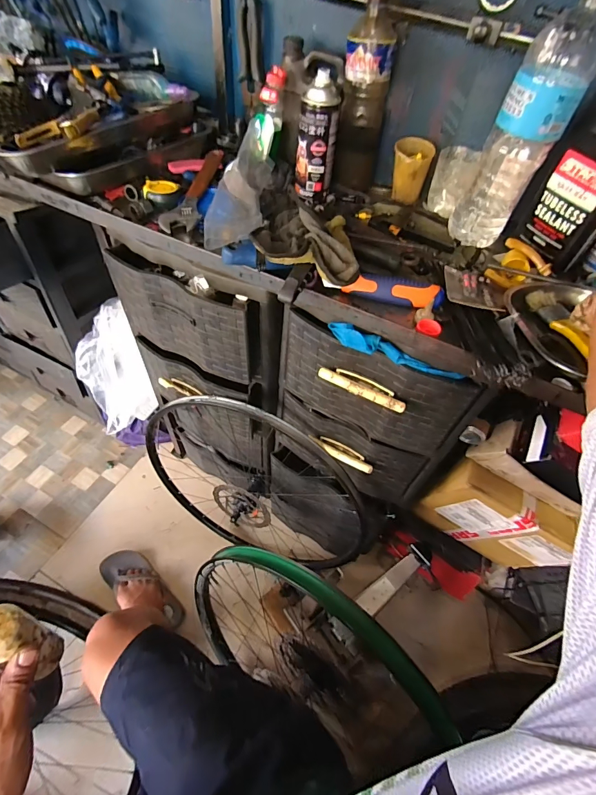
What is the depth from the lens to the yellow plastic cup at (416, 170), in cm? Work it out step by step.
Opposite edges: (419, 137), (396, 202)
Actual size across the view ≈ 12.7 cm
Apparent size = √((419 − 396)² + (202 − 137)²) = 69 px
Focal length ≈ 370 px
Distance = focal length × actual size ÷ apparent size = 370 × 12.7 ÷ 69 = 68.1 cm
